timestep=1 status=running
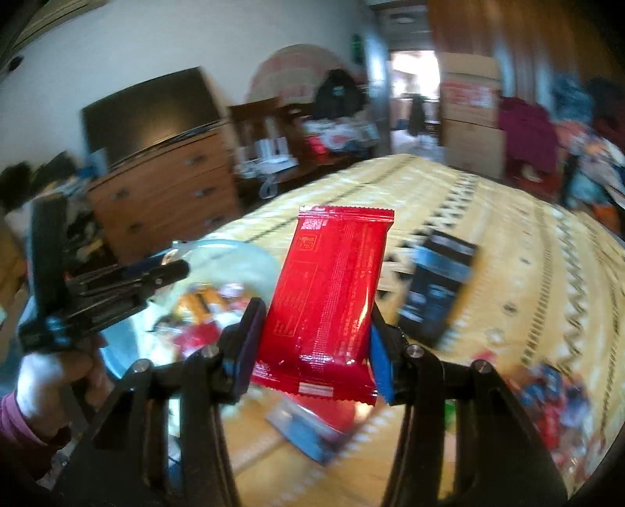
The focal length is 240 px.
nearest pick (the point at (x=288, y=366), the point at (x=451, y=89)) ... the point at (x=288, y=366)
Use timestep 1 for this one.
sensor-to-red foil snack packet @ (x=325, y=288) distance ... 11.1 centimeters
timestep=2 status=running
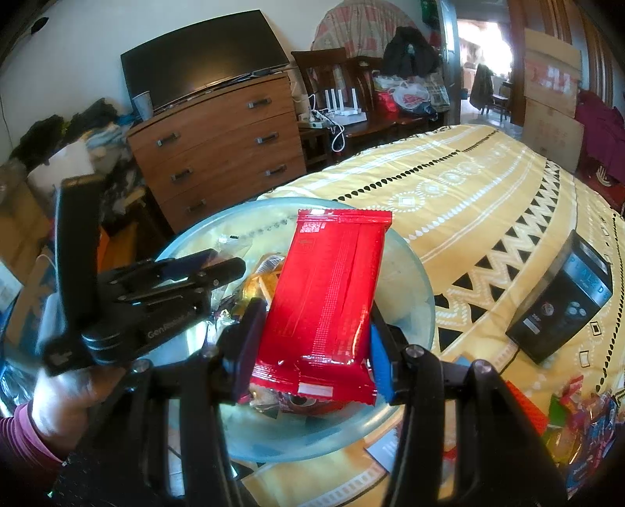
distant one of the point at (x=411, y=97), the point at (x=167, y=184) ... the point at (x=411, y=97)
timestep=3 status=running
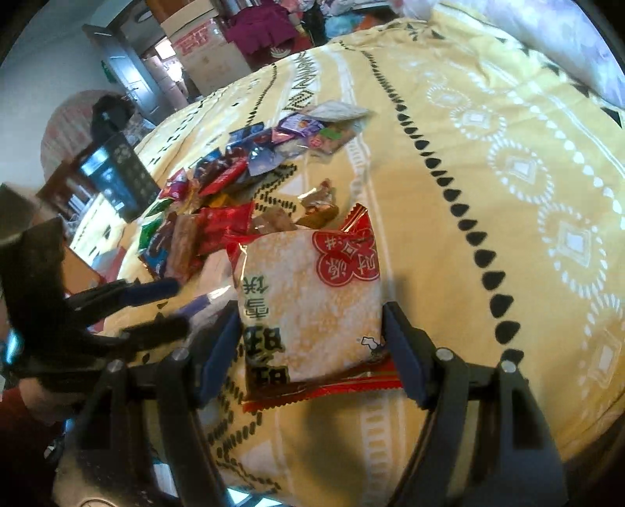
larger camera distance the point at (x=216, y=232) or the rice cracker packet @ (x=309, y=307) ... the point at (x=216, y=232)
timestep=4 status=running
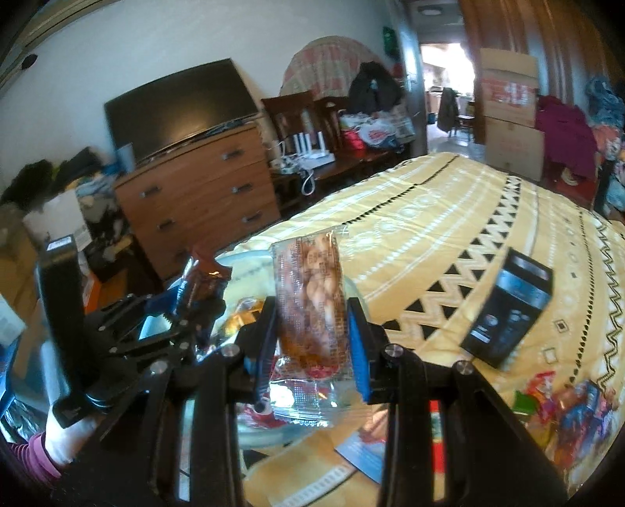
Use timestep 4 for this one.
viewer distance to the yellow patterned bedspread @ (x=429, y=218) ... 64.2 centimeters
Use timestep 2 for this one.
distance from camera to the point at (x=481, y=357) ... 25.1 centimeters
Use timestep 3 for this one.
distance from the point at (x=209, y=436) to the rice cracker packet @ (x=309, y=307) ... 15.0 centimeters
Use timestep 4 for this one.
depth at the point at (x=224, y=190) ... 113.2 centimeters
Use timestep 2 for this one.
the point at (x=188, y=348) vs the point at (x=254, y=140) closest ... the point at (x=188, y=348)
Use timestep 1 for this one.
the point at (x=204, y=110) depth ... 118.0 centimeters
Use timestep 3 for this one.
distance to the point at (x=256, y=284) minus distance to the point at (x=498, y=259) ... -2.8 centimeters
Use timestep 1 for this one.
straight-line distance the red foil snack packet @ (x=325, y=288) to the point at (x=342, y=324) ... 1.9 centimeters
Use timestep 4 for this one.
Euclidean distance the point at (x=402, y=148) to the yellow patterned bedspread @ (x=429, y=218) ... 134.3 centimeters
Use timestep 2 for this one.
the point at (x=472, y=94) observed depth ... 265.3 centimeters
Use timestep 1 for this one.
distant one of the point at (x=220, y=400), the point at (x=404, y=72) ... the point at (x=404, y=72)
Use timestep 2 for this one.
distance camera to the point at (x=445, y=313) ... 31.2 centimeters
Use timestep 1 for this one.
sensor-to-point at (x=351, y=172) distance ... 102.4 centimeters
